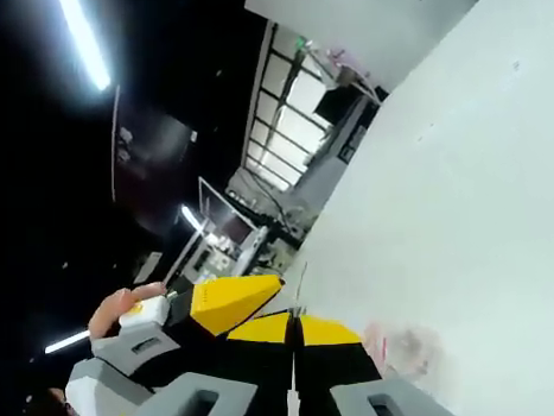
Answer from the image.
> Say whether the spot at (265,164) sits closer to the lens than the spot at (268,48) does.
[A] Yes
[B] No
B
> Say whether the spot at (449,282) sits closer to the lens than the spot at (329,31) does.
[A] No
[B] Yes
B
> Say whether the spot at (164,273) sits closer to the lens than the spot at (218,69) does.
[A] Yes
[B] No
B
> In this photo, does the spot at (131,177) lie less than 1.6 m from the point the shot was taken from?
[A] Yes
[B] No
A
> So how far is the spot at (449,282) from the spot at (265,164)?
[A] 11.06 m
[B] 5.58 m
B
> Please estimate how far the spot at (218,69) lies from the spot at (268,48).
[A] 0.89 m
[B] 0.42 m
A
